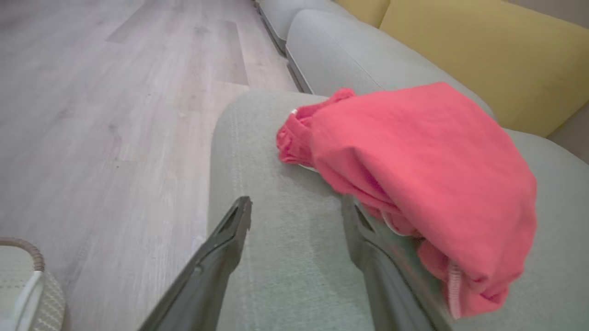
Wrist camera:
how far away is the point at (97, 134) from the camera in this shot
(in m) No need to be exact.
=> 0.74 meters
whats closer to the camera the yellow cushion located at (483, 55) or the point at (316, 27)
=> The yellow cushion located at (483, 55)
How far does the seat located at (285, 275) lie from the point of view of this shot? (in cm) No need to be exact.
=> 19 centimeters
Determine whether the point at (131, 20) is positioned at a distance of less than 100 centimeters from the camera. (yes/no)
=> No
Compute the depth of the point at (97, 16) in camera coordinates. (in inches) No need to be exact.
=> 57 inches
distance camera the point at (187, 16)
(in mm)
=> 1899 millimeters
